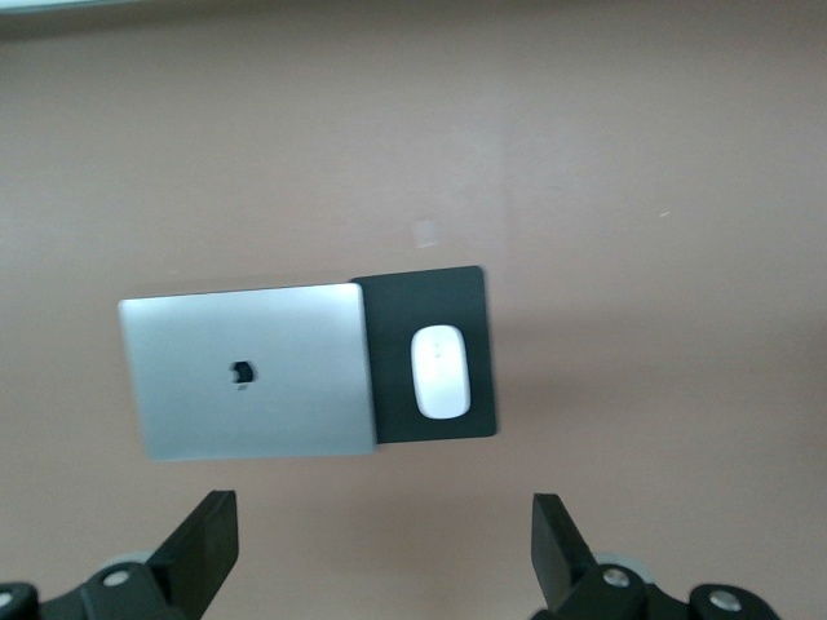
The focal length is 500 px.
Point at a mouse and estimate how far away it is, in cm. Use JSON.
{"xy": [437, 345], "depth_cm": 59.3}
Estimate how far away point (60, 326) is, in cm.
63.8
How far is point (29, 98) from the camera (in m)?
0.60
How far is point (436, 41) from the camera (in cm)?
54.4
